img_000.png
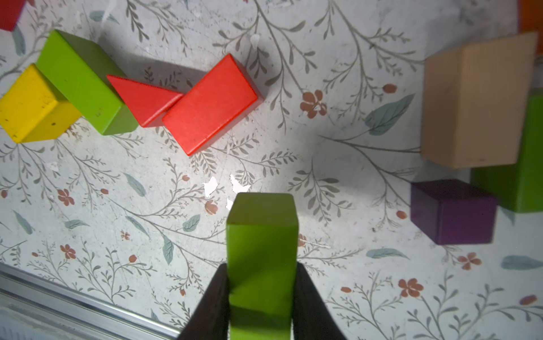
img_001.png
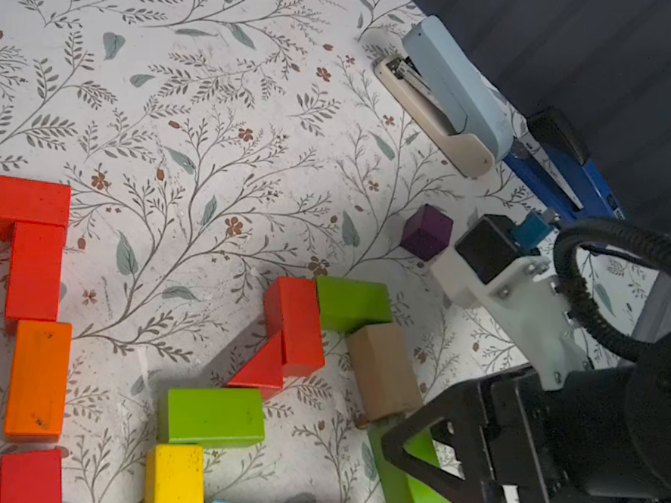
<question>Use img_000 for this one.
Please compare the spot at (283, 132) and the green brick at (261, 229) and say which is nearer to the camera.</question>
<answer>the green brick at (261, 229)</answer>
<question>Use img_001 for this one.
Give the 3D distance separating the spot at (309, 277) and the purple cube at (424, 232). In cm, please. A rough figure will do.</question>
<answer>around 11 cm</answer>
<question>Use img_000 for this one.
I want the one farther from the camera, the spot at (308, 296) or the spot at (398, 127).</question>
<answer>the spot at (398, 127)</answer>
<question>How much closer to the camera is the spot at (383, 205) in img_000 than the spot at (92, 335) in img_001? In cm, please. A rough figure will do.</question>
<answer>15 cm</answer>
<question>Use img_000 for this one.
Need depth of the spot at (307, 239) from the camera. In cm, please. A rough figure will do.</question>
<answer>around 16 cm</answer>
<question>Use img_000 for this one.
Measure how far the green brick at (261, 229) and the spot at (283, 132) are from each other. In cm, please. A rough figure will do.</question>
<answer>around 9 cm</answer>
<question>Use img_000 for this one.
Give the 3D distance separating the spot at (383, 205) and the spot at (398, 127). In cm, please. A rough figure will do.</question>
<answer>around 6 cm</answer>
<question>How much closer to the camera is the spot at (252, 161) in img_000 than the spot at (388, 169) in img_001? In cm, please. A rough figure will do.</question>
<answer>36 cm</answer>
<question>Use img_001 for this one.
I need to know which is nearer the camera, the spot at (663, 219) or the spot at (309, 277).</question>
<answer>the spot at (309, 277)</answer>
